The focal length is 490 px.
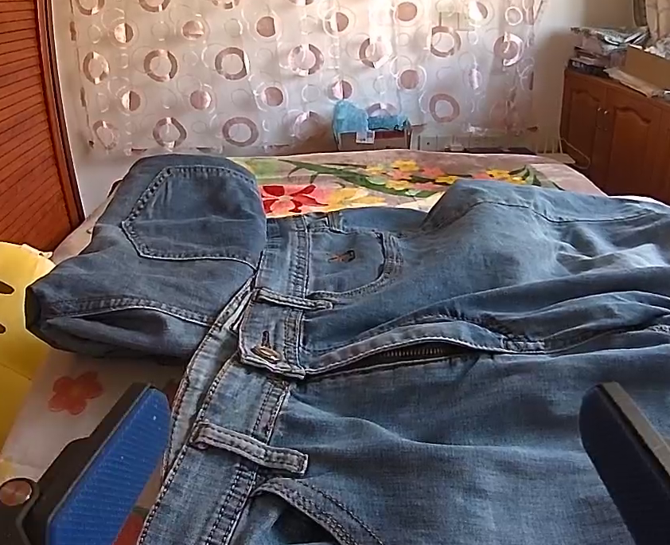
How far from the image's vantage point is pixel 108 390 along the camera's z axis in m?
0.303

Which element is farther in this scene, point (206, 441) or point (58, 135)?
point (58, 135)

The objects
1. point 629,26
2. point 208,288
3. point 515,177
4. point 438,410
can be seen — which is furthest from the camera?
point 629,26

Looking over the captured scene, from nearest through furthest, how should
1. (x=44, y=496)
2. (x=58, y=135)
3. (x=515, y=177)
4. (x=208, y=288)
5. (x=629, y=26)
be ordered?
1. (x=44, y=496)
2. (x=208, y=288)
3. (x=58, y=135)
4. (x=515, y=177)
5. (x=629, y=26)

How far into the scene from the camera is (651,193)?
5.271 feet

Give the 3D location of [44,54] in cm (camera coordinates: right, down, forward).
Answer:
(-74.2, -53.2, 99.6)

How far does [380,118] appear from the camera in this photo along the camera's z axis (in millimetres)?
2054

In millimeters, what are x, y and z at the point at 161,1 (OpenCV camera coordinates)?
(-753, -1123, 1765)

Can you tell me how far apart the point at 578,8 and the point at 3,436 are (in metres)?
2.524

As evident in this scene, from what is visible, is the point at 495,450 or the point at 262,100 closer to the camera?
the point at 495,450

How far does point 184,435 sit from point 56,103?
3.939ft

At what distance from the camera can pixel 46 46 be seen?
99.7cm

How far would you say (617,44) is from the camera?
1.676 m

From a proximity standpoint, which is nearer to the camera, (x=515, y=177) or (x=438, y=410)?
(x=438, y=410)

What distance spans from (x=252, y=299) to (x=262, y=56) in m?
1.868

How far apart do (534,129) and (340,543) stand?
2318mm

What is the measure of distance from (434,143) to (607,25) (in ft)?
3.551

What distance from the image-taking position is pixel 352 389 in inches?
10.63

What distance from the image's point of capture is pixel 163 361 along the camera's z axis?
0.321m

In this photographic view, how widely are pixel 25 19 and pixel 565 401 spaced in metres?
1.263

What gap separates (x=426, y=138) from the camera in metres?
2.148

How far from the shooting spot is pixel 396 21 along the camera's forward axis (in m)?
1.913

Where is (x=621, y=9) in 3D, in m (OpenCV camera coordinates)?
(1.388, -1.290, 1.864)
